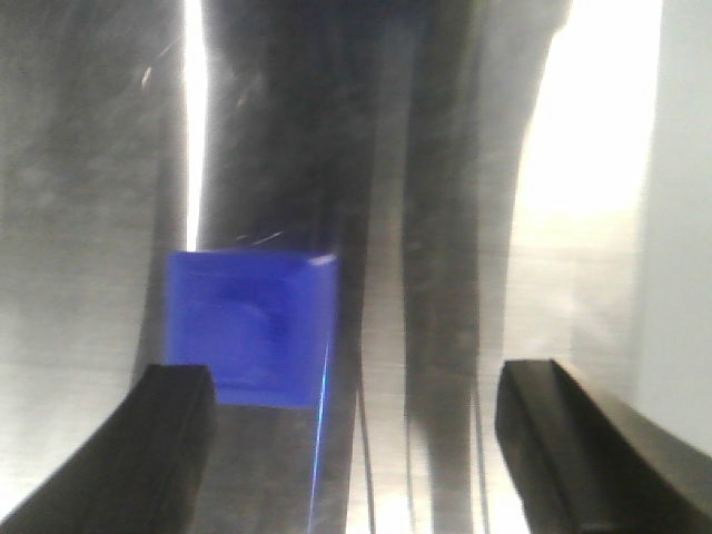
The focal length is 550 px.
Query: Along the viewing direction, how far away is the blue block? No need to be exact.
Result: ~188 mm
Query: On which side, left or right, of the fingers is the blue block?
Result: left
